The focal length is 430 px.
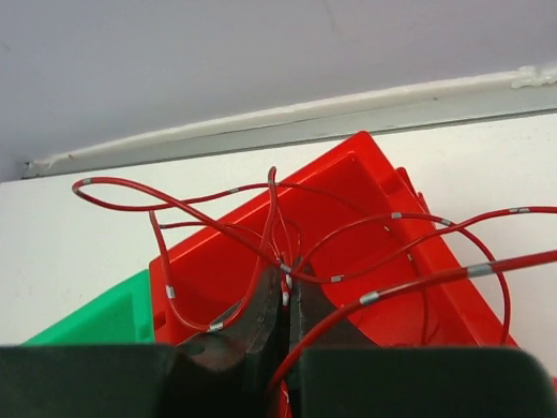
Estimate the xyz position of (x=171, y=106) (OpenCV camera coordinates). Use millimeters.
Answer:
(-98, -94, 397)

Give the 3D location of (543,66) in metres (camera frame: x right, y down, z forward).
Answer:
(0.162, -0.087, 0.248)

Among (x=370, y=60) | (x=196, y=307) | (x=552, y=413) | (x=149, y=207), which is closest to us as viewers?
(x=552, y=413)

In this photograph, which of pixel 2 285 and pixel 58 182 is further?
pixel 58 182

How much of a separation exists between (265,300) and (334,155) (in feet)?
0.30

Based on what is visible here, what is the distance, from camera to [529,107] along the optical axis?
0.790 feet

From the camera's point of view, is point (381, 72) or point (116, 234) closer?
point (381, 72)

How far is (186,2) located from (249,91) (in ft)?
0.28

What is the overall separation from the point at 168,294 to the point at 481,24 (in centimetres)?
22.8

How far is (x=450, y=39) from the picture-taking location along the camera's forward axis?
0.836 ft

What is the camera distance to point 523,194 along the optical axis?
20.7 cm

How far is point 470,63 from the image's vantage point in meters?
0.27

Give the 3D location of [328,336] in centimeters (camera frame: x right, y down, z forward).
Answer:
(1.0, 2.4, 8.0)

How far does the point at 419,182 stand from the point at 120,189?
28.6 centimetres

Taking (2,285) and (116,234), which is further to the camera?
(2,285)

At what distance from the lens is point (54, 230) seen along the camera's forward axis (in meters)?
0.43

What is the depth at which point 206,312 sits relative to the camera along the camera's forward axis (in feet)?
0.66

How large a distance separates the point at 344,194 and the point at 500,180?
0.311 ft

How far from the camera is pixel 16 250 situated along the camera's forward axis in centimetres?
45.0

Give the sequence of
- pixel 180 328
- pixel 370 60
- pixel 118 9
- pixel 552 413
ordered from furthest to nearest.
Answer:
pixel 118 9 → pixel 370 60 → pixel 180 328 → pixel 552 413

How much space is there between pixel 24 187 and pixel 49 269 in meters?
0.18

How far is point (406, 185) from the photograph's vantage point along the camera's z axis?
15.5 cm

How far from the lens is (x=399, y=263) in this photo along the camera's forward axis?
21.4 centimetres
